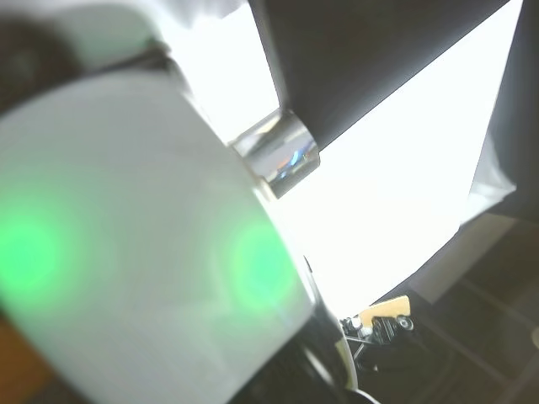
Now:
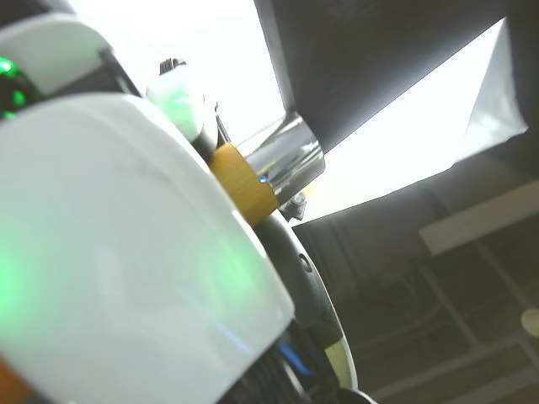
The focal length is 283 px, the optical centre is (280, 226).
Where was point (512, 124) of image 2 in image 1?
[503, 187]
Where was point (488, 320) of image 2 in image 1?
[508, 355]
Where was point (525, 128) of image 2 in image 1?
[515, 186]
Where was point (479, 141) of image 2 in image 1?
[479, 205]
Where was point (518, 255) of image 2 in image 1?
[501, 282]
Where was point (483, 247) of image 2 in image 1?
[469, 284]
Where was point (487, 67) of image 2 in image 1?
[480, 150]
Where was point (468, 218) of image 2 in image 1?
[446, 260]
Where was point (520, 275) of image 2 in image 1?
[512, 301]
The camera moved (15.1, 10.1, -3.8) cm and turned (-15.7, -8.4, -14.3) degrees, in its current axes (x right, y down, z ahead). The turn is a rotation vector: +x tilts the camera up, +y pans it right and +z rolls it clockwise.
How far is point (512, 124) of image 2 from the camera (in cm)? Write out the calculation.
Match in image 1: (503, 187)
Lens distortion: too large to triangulate
Estimated depth: about 55.1 cm
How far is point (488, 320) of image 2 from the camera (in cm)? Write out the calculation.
Match in image 1: (508, 355)
Lens distortion: too large to triangulate
Estimated depth: about 162.5 cm
